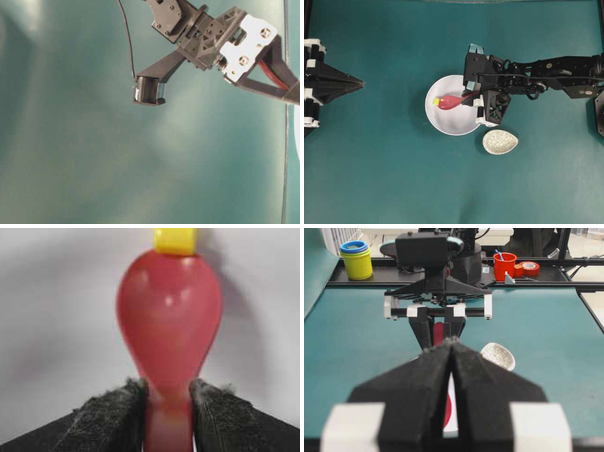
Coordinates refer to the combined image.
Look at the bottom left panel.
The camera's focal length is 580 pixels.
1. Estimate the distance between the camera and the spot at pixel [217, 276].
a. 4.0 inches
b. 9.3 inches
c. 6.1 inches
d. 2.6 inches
b
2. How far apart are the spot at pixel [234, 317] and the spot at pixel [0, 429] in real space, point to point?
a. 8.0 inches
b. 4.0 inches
b
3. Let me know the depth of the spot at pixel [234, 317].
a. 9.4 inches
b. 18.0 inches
a
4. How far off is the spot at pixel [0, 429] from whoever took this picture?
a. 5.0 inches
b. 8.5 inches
b
